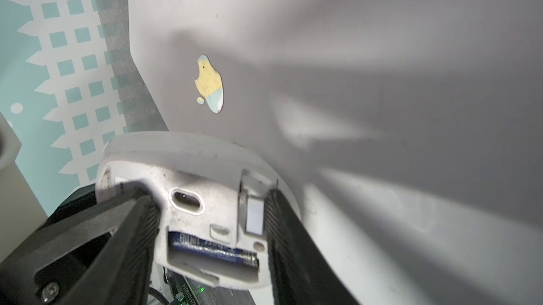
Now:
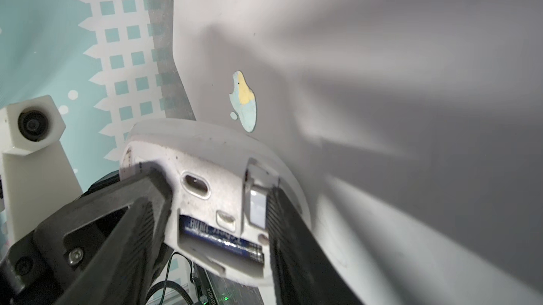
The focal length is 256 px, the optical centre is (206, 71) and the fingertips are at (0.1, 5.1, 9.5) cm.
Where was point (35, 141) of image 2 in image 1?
out of view
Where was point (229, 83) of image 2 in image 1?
[193, 69]
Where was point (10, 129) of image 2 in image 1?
out of view
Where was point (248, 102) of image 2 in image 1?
[216, 88]
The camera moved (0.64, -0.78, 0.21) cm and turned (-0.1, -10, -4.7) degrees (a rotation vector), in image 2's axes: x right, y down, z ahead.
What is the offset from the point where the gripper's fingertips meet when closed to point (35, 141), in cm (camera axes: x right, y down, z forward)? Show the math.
In image 1: out of view, so can't triangulate
Depth ~ 16.9 cm
Right of the camera ~ -11.3 cm
Down from the camera ~ 4.3 cm
From the fingertips = (right, down, depth) - fingertips = (-11.3, 4.3, 16.9) - (0.1, 5.1, 9.5) = (-11.4, -0.8, 7.4) cm
Between the fingers? no
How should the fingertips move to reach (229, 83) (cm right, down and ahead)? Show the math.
In image 1: (193, 69)
Lens distortion: small, but non-square pixels can throw off triangulation
Depth ~ 16.5 cm
Right of the camera = (x - centre x) * depth / focal length = (229 - 206) * 16.5 / 256 = 1.5 cm
Down from the camera = (y - centre y) * depth / focal length = (83 - 71) * 16.5 / 256 = 0.8 cm
From the fingertips = (right, down, depth) - fingertips = (1.5, 0.8, 16.5) - (0.1, 5.1, 9.5) = (1.4, -4.3, 7.0) cm
Between the fingers? no
